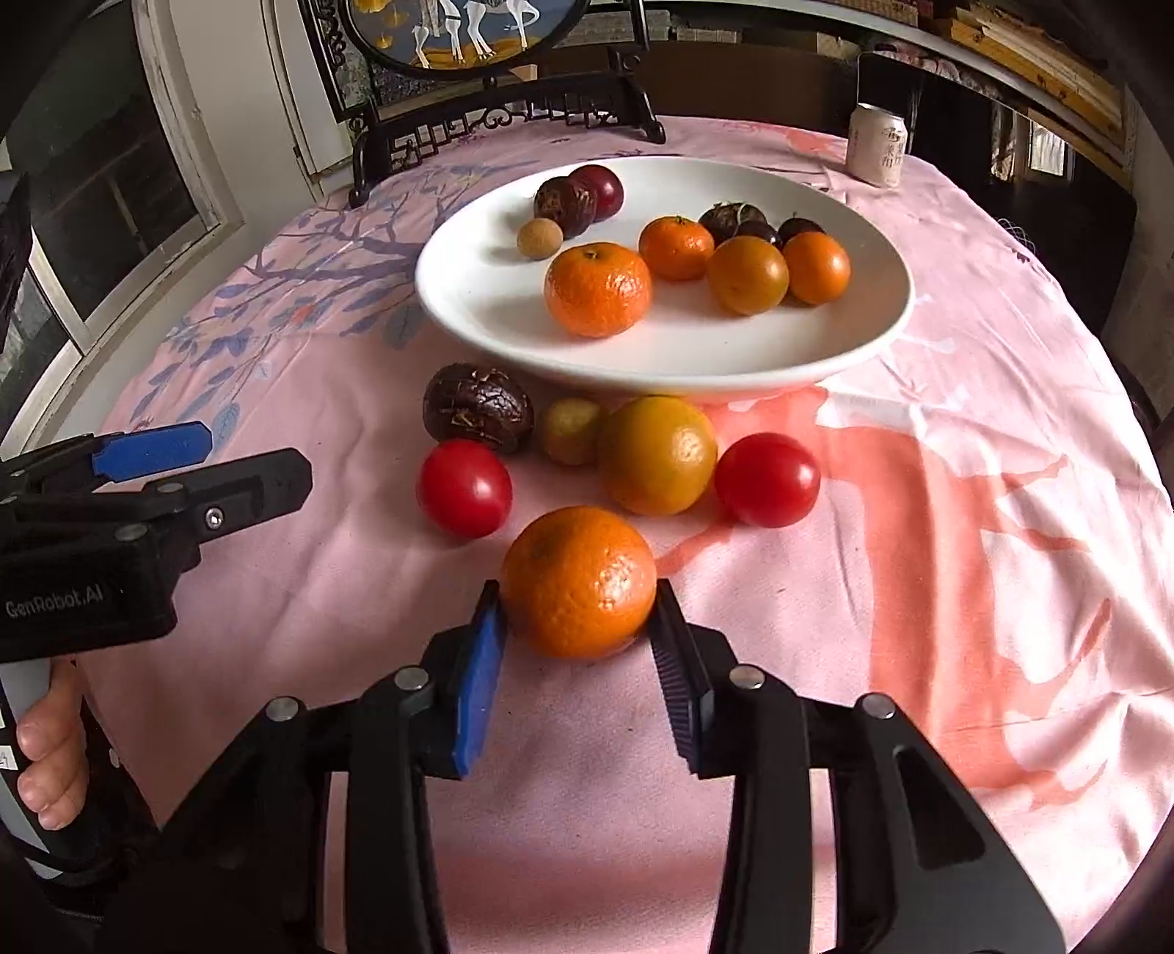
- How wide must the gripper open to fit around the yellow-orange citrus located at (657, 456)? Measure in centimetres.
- Roughly 4 cm.
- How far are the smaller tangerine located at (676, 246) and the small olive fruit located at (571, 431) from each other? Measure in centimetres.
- Roughly 11 cm.
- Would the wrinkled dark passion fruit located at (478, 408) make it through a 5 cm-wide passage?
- Yes.
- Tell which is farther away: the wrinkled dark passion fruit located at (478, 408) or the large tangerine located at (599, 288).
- The large tangerine.
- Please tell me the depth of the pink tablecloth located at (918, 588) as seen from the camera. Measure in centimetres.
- Roughly 11 cm.
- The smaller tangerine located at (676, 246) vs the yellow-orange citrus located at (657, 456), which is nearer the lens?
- The yellow-orange citrus.
